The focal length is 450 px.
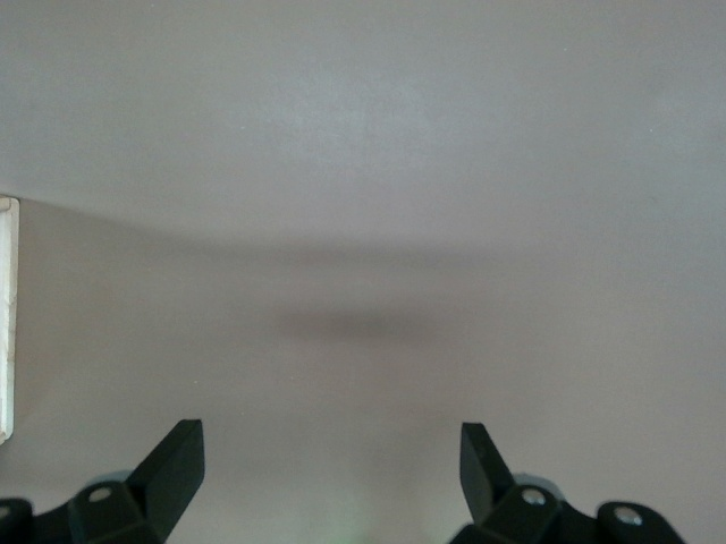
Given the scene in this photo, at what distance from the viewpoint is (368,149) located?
0.523 m

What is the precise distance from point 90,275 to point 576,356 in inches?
24.94

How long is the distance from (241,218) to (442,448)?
441 mm

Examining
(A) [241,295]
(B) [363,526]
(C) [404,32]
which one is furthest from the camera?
(B) [363,526]

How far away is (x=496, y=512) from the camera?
3.81 inches

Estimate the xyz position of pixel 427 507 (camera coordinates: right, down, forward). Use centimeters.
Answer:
(8.2, 34.1, 64.8)

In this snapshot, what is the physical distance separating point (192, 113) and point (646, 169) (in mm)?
530

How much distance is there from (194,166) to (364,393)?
0.355 meters

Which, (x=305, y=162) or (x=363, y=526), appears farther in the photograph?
(x=363, y=526)

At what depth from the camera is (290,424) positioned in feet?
1.994

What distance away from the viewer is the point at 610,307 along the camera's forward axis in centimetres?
57.5

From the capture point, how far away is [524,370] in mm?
595

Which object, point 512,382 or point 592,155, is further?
point 512,382

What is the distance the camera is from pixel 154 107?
50.8 cm

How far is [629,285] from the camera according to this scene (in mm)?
569

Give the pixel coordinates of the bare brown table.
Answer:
[363,204]

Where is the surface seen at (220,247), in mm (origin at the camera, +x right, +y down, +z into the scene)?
(-181, -26, 546)

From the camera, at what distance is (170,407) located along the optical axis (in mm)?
641
